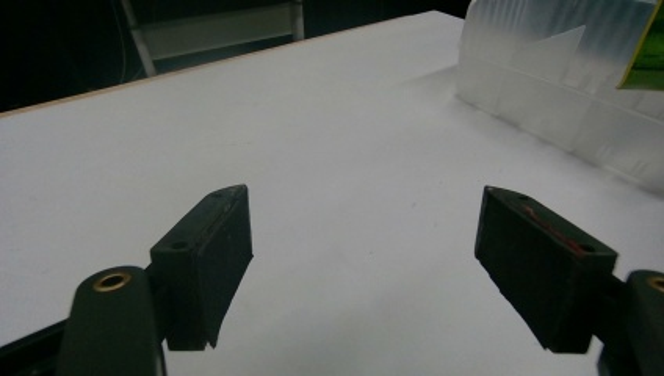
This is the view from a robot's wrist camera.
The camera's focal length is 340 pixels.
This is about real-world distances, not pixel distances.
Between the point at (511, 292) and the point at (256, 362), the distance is 13.0 cm.
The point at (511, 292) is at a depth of 8.9 cm.
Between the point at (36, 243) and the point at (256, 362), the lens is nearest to the point at (256, 362).
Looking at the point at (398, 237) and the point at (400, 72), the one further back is the point at (400, 72).
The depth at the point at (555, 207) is 24.5 cm.
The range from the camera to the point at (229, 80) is 39.6 cm.
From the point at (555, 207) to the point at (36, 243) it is 35.7 cm.
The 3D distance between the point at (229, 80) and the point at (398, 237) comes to 28.4 cm.
